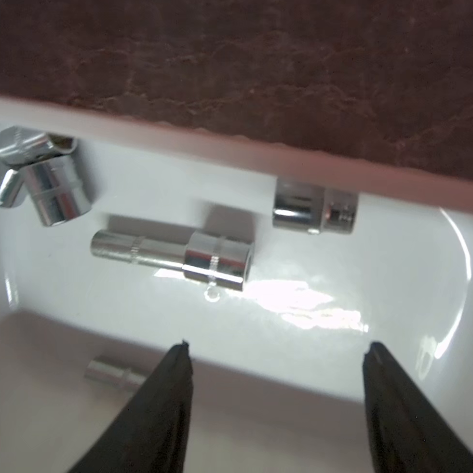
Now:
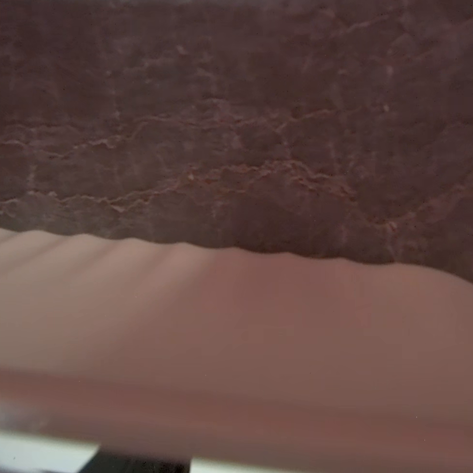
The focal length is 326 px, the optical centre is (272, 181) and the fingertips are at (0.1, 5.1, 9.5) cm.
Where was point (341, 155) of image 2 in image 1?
[368, 84]
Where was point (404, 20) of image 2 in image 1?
out of view
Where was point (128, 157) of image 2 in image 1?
[206, 71]
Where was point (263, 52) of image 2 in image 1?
out of view
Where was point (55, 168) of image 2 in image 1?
[149, 74]
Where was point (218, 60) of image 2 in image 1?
[285, 2]
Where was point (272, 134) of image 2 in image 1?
[318, 62]
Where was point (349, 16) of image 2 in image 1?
out of view
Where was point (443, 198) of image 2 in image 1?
[443, 125]
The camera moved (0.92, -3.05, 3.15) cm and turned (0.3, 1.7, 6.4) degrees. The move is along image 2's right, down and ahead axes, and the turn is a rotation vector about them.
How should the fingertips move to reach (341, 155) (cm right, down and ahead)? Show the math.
Match in image 1: (368, 84)
Lens distortion: small, but non-square pixels can throw off triangulation
Depth by eye ≈ 9.4 cm
Right of the camera = (x − centre x) × depth ÷ focal length = (341 − 272) × 9.4 ÷ 326 = 2.0 cm
Down from the camera = (y − centre y) × depth ÷ focal length = (155 − 181) × 9.4 ÷ 326 = -0.7 cm
From the fingertips = (right, down, depth) − fingertips = (2.0, -0.7, 9.4) − (0.1, 5.1, 9.5) = (1.9, -5.8, -0.1) cm
Would the fingertips close on that exact spot? no
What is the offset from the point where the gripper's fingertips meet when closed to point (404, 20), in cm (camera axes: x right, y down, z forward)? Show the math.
Match in image 1: out of view, so can't triangulate
Depth by eye ≈ 8.4 cm
Right of the camera ≈ 3.4 cm
Down from the camera ≈ -3.9 cm
From the fingertips = (right, down, depth) − fingertips = (3.4, -3.9, 8.4) − (0.1, 5.1, 9.5) = (3.3, -9.0, -1.1) cm
Would the fingertips close on that exact spot? no
